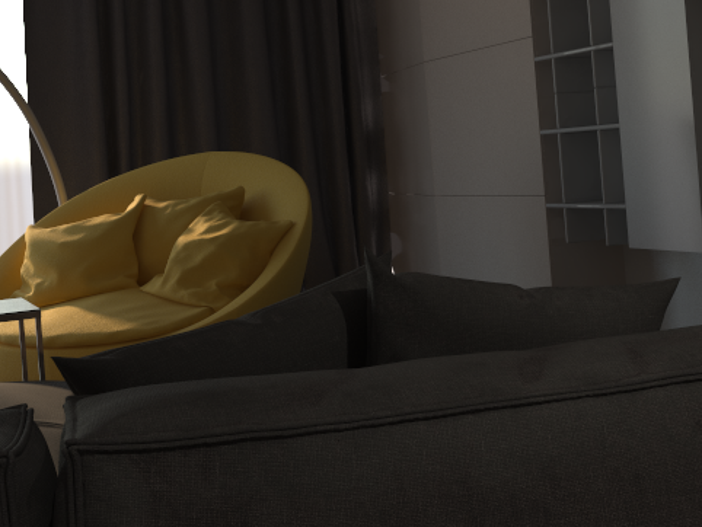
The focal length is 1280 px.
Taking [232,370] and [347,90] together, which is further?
[347,90]

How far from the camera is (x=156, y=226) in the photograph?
539cm

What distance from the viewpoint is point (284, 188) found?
210 inches

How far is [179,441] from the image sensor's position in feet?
4.39

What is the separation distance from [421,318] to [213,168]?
409cm

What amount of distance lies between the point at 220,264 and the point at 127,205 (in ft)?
3.18

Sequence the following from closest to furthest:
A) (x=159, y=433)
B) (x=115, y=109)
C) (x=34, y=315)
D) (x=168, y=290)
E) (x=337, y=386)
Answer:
(x=159, y=433) → (x=337, y=386) → (x=34, y=315) → (x=168, y=290) → (x=115, y=109)

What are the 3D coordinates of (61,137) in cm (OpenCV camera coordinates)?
(-151, -67, 682)

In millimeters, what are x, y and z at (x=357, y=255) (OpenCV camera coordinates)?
(42, -51, 7660)

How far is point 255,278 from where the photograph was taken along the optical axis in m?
5.04

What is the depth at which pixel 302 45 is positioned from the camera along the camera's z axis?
733 cm

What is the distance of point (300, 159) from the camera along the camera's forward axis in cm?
742

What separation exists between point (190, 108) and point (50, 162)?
121 cm

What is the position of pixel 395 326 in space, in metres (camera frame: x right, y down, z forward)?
(0.06, 0.08, 1.69)

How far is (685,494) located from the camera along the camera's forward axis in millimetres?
1415

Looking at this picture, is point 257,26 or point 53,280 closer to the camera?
point 53,280

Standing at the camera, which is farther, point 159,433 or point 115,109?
point 115,109

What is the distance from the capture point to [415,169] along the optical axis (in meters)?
6.97

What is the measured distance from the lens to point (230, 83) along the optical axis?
7.28 metres

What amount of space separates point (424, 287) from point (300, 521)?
435mm

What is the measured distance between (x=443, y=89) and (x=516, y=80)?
778 mm

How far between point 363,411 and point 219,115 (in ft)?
19.7

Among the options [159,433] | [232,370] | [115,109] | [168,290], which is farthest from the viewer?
[115,109]
